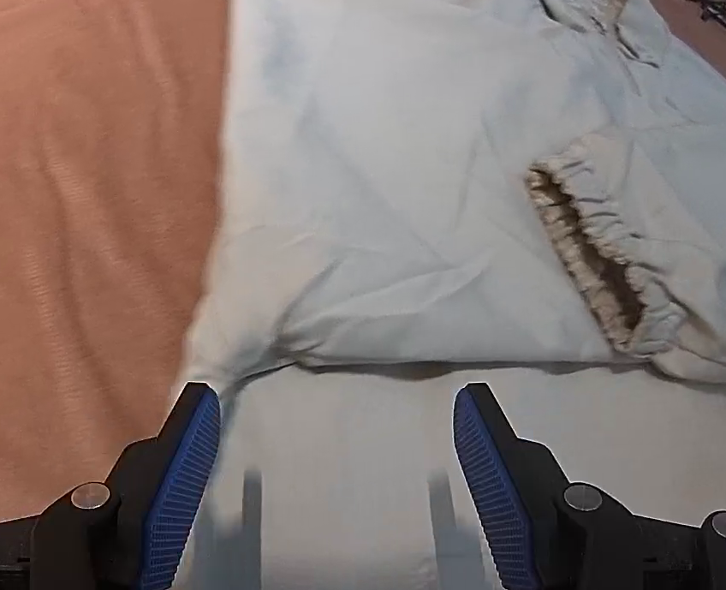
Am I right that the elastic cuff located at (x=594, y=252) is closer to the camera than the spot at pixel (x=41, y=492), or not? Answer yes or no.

no

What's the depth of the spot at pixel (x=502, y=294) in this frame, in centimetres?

Depth: 22.4 centimetres.

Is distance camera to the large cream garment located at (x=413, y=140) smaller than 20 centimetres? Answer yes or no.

no

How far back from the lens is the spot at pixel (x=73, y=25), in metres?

The depth is 0.242 metres.

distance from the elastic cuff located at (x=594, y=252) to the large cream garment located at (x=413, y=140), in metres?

~0.110 metres

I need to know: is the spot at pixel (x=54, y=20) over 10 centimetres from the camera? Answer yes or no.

yes

